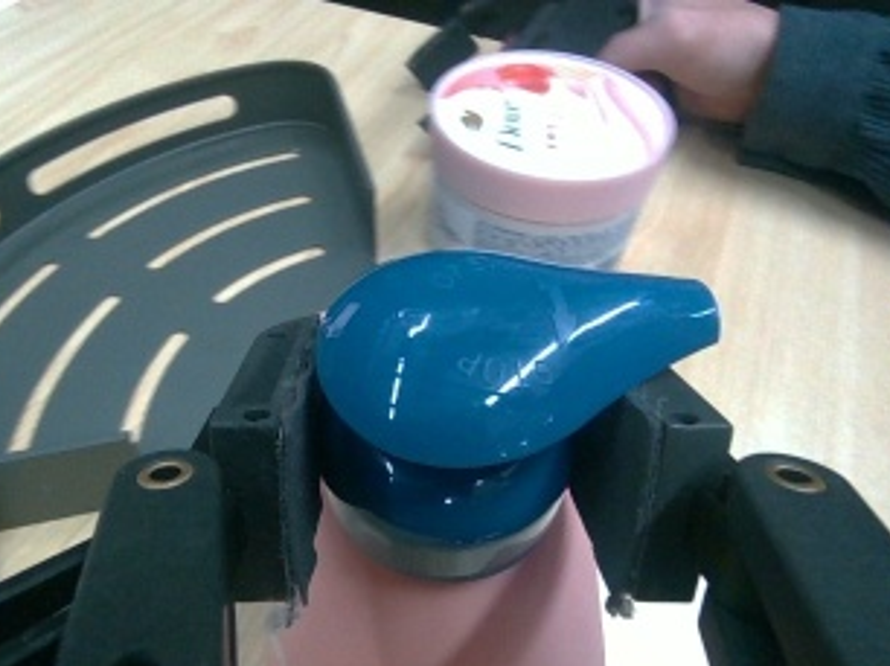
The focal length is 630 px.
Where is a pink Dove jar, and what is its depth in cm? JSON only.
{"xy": [554, 129], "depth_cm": 24.3}
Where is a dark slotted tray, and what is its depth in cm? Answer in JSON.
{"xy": [85, 318], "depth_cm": 27.3}
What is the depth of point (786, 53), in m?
0.30
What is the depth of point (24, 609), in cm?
6.5
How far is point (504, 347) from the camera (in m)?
0.08
